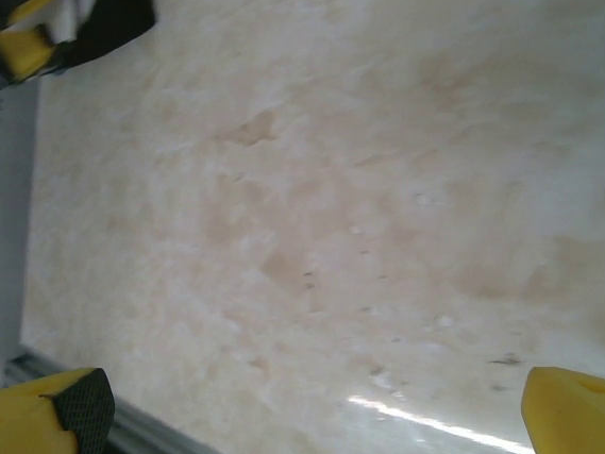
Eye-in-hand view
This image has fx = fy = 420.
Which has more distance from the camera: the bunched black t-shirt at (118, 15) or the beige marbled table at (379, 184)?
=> the bunched black t-shirt
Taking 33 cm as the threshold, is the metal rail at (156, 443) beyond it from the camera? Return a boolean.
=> true
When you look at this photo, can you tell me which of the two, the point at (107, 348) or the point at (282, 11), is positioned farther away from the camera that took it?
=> the point at (107, 348)
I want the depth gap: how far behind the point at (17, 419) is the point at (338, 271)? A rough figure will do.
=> 22 cm
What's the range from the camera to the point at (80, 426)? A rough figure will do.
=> 8 cm
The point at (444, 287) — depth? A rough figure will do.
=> 24 cm
